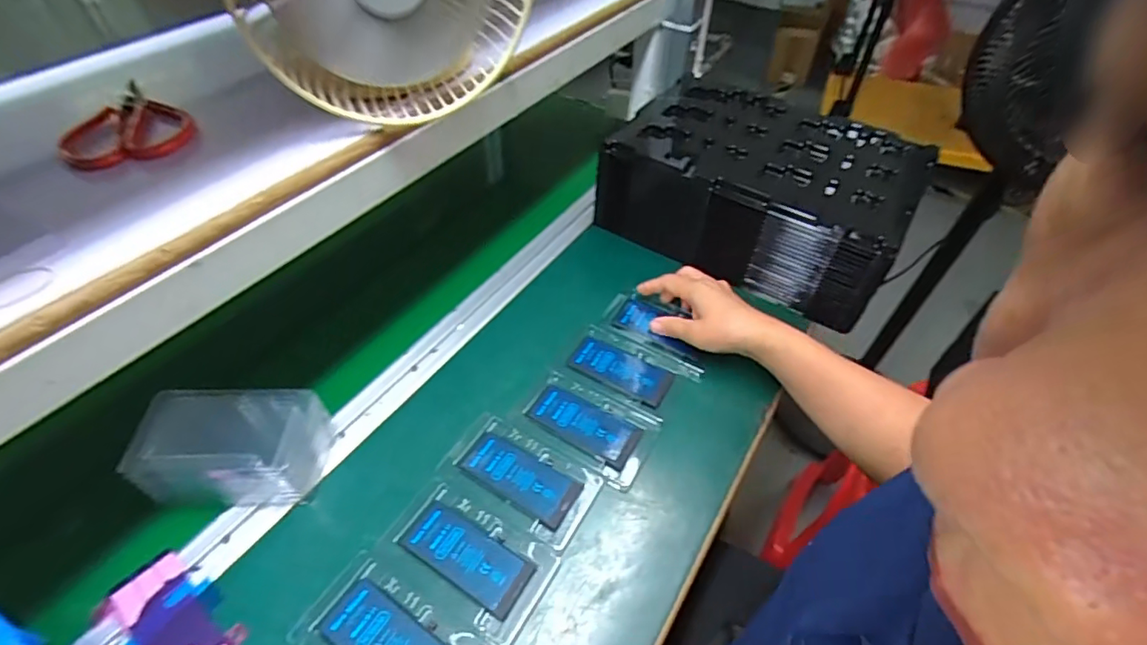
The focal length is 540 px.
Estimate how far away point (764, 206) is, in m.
0.612
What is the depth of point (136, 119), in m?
0.394
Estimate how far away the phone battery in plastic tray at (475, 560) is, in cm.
42.0
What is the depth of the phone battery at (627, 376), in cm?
54.8
